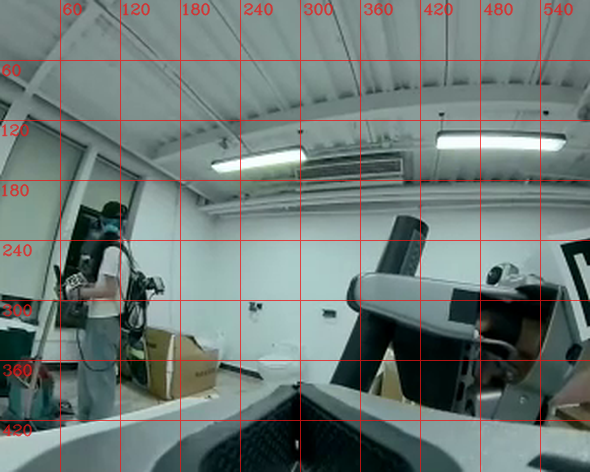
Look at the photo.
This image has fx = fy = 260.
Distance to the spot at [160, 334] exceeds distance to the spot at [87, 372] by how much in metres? 1.10 meters
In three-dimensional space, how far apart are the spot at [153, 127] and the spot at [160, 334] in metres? 2.40 meters
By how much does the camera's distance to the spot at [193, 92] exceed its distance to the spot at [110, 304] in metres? 0.71 meters
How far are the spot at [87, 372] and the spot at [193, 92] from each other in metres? 2.26 meters
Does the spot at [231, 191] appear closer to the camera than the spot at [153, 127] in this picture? no
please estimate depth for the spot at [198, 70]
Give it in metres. 2.07 meters
